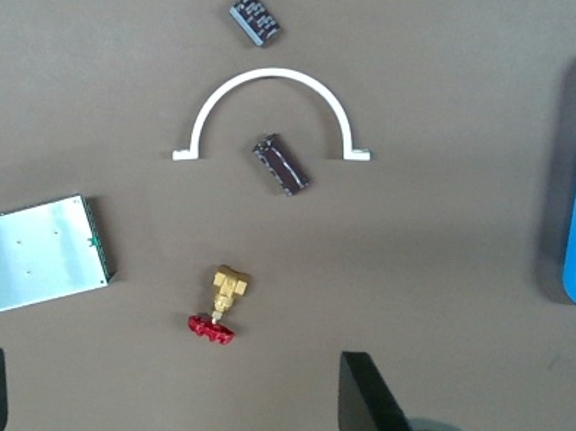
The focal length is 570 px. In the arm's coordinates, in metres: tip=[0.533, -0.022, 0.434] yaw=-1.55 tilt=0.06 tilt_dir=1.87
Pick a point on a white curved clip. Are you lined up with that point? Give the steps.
White curved clip: at (269, 73)
Spot straight below the gripper: (222, 183)
Gap right in the picture ≈ 0.049 m
Gap up in the picture ≈ 0.112 m
Picture right, in the arm's axes = (cos(yaw), sin(yaw)) = (cos(-1.55), sin(-1.55)) = (0.021, -1.000)
Picture up, in the arm's axes = (-sin(yaw), cos(yaw)) = (1.000, 0.021)
Move = gap right * picture right + gap up * picture up = 0.049 * (0.021, -1.000) + 0.112 * (1.000, 0.021) = (0.113, -0.047) m
Target = tip + move = (0.533, -0.022) + (0.113, -0.047) = (0.646, -0.069) m
Distance to move = sqrt(0.113^2 + (-0.047)^2) = 0.122 m
Lined up (within 0.02 m)? 0.122 >= 0.02, so no
